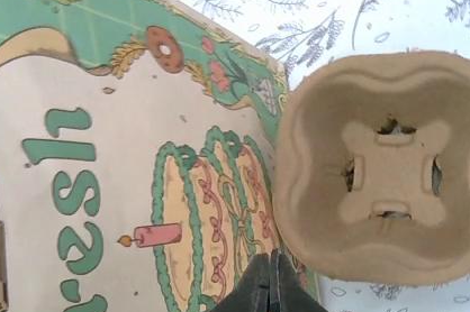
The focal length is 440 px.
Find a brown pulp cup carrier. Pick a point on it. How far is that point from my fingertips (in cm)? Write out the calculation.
Where the fingertips would meet: pixel (270, 263), depth ≈ 14.9 cm
Brown pulp cup carrier: pixel (421, 168), depth ≈ 23.2 cm
Ahead = object depth - fingertip depth = 23.2 - 14.9 = 8.3 cm
Right of the fingertips ≈ 7.8 cm
Down from the fingertips ≈ -3.9 cm
Distance = sqrt(ahead^2 + right^2 + down^2) = sqrt(8.3^2 + 7.8^2 + (-3.9)^2) = 12.0 cm
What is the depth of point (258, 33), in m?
0.291
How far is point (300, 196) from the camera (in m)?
0.215
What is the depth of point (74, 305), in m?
0.107
